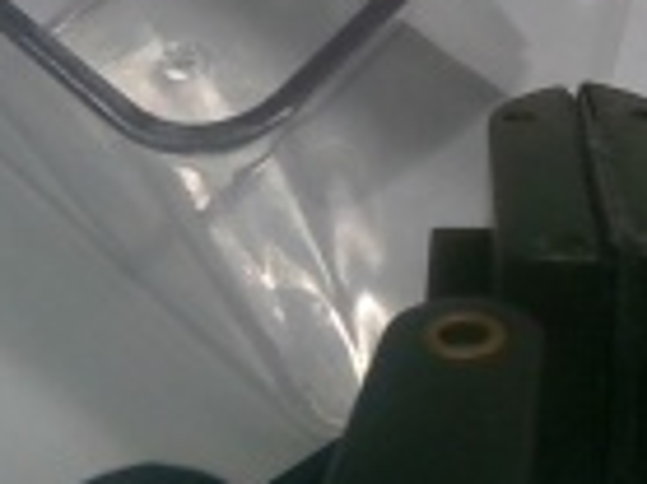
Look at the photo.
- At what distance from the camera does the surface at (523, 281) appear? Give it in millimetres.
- 79 millimetres
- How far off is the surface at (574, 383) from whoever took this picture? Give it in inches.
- 3 inches
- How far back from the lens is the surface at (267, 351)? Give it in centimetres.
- 13 centimetres
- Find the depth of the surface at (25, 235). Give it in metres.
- 0.16 metres
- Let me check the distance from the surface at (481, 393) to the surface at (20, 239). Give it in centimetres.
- 11 centimetres
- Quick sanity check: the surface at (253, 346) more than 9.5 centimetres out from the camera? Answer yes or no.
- Yes
